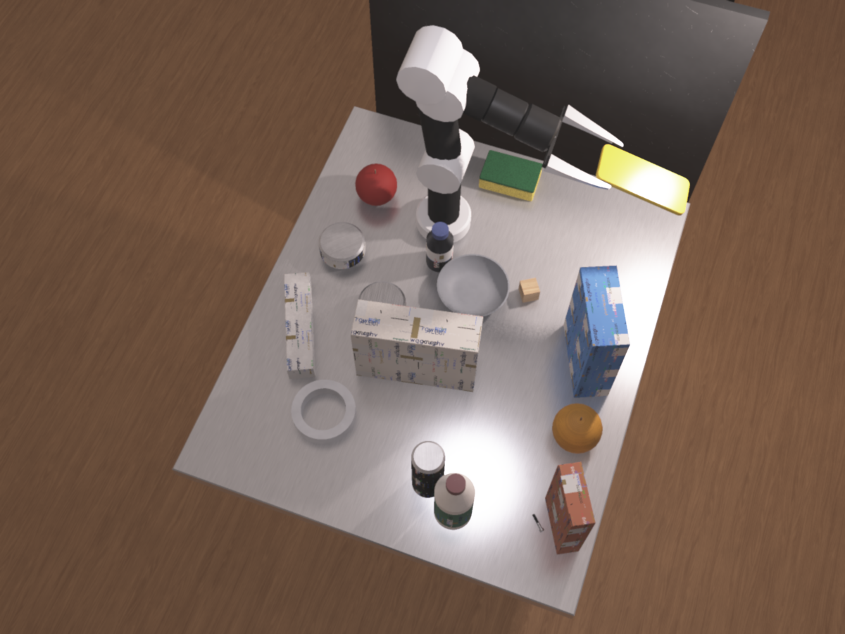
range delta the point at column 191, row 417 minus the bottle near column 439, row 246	3.0 ft
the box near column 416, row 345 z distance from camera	5.0 ft
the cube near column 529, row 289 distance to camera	5.6 ft
